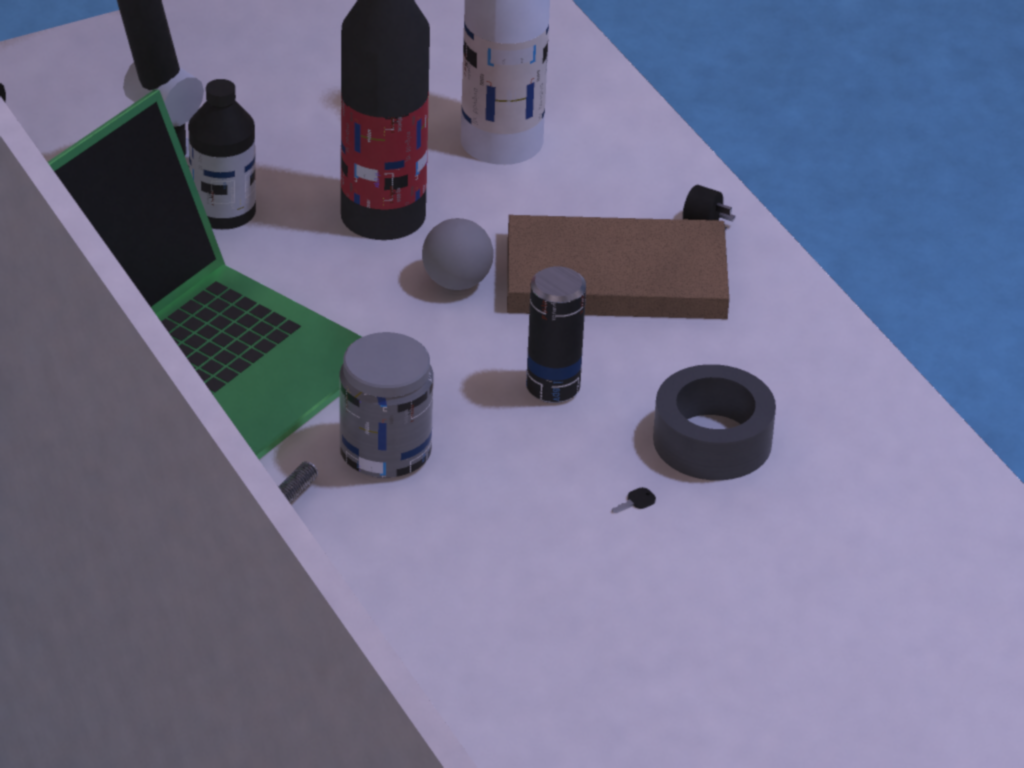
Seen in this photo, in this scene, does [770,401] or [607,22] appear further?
[607,22]

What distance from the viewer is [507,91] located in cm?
382.5

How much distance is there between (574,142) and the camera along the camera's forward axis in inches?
154.33

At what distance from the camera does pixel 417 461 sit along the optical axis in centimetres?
350.1

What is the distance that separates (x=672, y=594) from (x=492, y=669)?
0.19m

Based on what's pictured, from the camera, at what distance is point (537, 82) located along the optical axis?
383.7 cm

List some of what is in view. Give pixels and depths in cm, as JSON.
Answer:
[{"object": "jar", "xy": [386, 405], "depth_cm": 343.9}, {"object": "charger", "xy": [706, 205], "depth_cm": 378.1}]

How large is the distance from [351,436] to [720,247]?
1.595 feet

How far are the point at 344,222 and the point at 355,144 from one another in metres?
0.11

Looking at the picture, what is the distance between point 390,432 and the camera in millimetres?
3460

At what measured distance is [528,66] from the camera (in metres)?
3.81

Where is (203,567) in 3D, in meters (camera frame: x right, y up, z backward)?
(-0.233, -0.139, -2.795)

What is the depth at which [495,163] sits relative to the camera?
3.89 m

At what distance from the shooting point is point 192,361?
3606 millimetres

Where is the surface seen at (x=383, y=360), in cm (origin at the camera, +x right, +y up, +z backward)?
(-12.0, 2.2, -345.7)

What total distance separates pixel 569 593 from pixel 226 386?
0.42 m

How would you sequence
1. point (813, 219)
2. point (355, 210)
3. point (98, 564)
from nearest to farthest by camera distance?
point (98, 564)
point (355, 210)
point (813, 219)

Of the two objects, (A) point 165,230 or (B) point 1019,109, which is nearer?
(A) point 165,230
